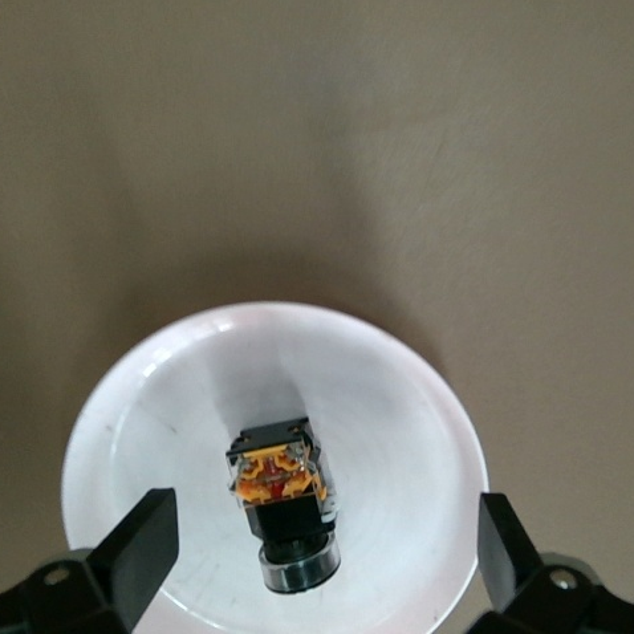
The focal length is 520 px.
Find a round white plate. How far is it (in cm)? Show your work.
Position in the image: (226, 369)
Edge pixels: (64, 468), (484, 468)
Span in pixels = 484 - 64 = 420 px
Actual span: about 18.1 cm
Distance = focal length * actual span / span in pixels = 520 * 18.1 / 420 = 22.4 cm
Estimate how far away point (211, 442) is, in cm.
23.0
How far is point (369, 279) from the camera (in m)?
0.222
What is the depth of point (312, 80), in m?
0.207
